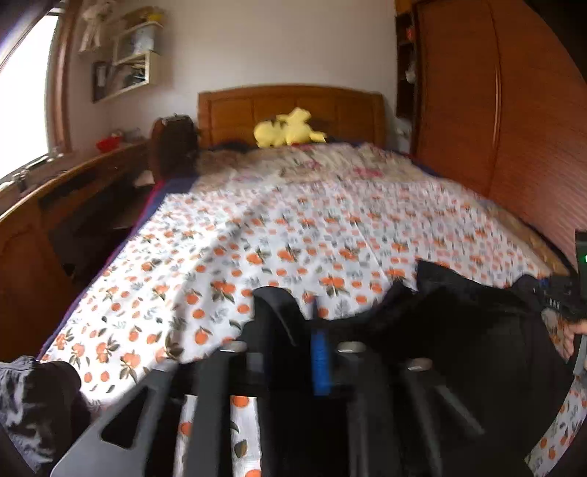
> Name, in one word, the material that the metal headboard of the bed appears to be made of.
Wood
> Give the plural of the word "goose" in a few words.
The plural is "geese".
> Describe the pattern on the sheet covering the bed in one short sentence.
It has a scattered print of small orange and dark motifs on a pale background.
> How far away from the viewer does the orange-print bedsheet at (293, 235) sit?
Roughly 22.4 inches.
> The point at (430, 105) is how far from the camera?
Roughly 43.6 inches.
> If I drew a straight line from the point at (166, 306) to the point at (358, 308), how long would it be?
Roughly 13.2 inches.
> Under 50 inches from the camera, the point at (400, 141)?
No.
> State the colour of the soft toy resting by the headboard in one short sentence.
The soft toy is yellow.
